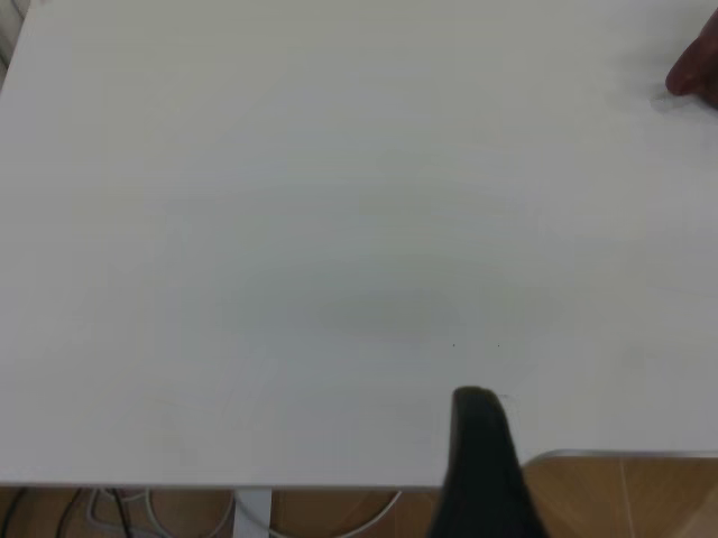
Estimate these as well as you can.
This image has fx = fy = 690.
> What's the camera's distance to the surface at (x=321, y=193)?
about 542 millimetres
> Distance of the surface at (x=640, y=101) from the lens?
about 580 millimetres
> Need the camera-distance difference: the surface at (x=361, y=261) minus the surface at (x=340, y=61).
about -89 millimetres
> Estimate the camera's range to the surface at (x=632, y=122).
about 571 millimetres
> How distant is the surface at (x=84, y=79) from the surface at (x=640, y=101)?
about 471 millimetres
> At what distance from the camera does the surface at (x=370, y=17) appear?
about 627 millimetres
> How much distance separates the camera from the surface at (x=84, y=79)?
about 595 millimetres
